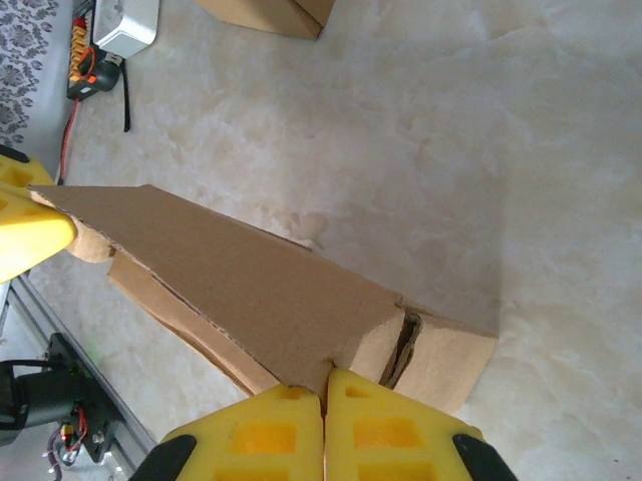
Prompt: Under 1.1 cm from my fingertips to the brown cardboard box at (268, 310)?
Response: no

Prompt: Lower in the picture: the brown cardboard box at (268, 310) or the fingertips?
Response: the fingertips

